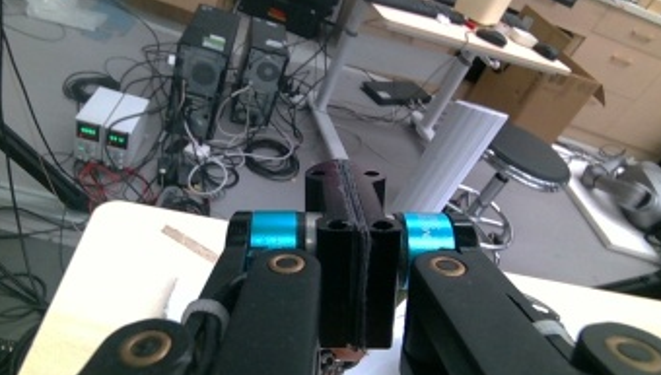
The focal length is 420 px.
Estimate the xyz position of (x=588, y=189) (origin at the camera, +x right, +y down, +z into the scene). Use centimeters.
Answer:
(129.8, 0.8, 221.8)

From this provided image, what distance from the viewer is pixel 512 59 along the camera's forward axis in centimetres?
144.5

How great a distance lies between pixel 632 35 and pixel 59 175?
286.6 centimetres

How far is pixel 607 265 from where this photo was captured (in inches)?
71.58

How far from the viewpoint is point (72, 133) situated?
1347mm

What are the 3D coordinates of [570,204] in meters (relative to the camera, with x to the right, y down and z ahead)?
(1.152, 0.083, 2.110)

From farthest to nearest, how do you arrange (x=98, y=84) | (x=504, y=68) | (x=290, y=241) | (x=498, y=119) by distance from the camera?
(x=504, y=68)
(x=98, y=84)
(x=498, y=119)
(x=290, y=241)

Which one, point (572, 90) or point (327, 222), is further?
point (572, 90)

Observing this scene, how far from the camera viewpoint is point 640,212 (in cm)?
202.7

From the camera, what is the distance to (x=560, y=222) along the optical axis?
1.949 m

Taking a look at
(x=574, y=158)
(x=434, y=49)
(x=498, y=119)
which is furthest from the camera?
(x=574, y=158)

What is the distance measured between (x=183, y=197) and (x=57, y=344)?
1.009m

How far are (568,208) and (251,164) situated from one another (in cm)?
152.2

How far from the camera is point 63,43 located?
168.7 centimetres

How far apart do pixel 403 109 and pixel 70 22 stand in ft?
5.455

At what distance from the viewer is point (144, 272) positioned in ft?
1.220

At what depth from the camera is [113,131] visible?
47.05 inches

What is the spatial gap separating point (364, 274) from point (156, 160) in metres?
1.408

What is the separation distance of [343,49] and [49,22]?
130.5cm

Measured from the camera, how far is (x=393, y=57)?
1846mm

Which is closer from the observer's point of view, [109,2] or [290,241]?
[290,241]

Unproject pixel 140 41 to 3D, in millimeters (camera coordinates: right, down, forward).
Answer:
(-894, -688, 1913)

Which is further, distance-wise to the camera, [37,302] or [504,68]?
[504,68]
